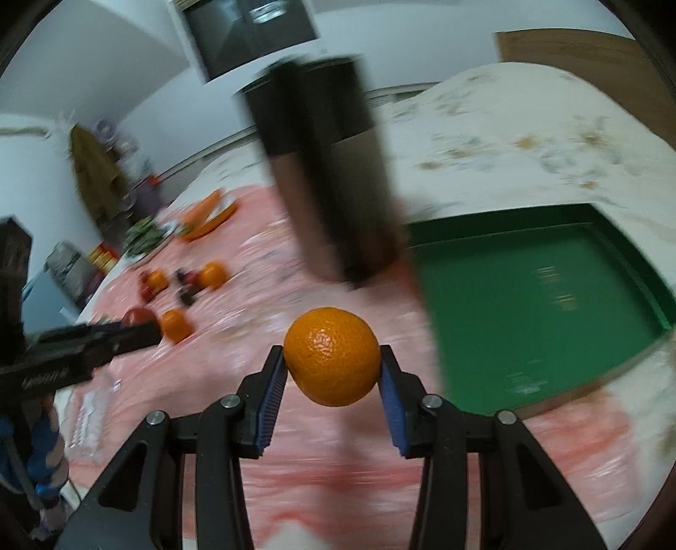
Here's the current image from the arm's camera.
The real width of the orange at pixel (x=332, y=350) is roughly 0.038 meters.
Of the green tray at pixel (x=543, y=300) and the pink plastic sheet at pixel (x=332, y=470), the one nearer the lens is the pink plastic sheet.
